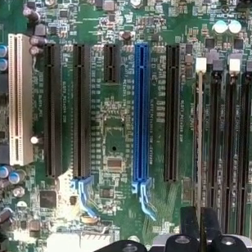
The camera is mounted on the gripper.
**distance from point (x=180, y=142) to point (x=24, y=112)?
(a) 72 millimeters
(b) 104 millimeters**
b

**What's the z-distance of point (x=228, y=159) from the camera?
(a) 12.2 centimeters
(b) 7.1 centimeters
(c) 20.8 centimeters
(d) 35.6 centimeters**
c

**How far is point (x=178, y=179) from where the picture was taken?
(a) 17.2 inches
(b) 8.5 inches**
b

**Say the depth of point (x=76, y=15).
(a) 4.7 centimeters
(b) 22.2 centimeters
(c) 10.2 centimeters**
b

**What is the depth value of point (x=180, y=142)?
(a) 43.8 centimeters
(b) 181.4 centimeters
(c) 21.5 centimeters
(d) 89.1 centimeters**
c

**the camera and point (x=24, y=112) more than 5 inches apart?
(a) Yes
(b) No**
a

